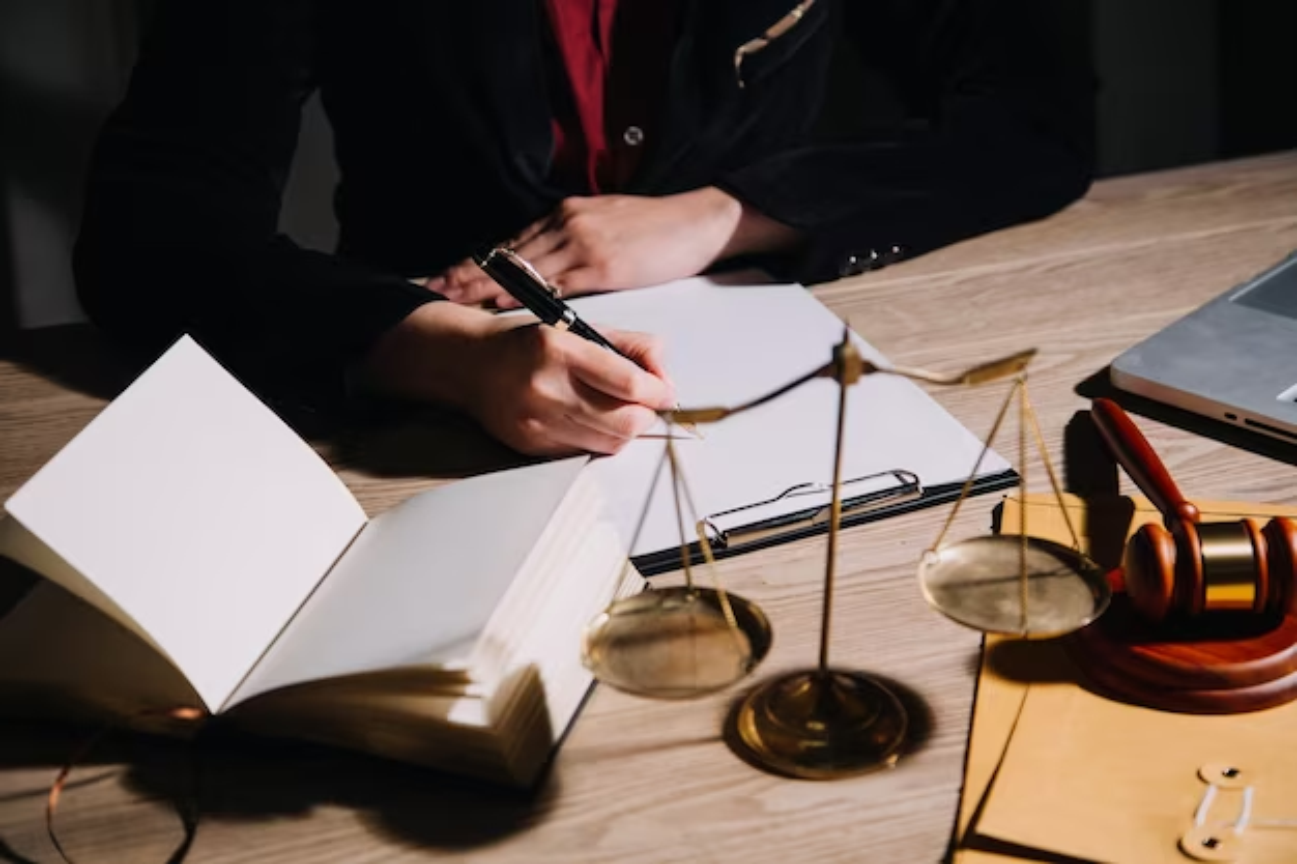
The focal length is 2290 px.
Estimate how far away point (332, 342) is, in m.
1.32
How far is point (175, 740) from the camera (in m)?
1.01
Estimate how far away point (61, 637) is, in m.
1.01
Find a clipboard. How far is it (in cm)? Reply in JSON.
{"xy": [815, 514], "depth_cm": 113.2}
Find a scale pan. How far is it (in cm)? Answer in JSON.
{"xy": [999, 585], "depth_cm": 96.9}
